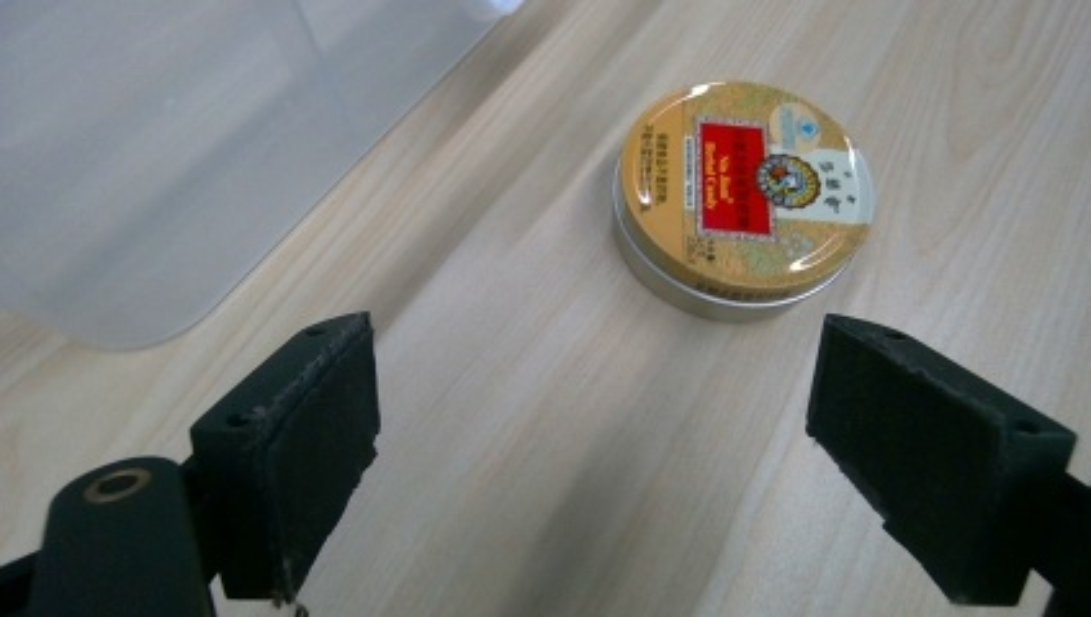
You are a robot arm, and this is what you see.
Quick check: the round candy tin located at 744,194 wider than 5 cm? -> yes
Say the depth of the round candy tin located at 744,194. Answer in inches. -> That's 5.9 in.
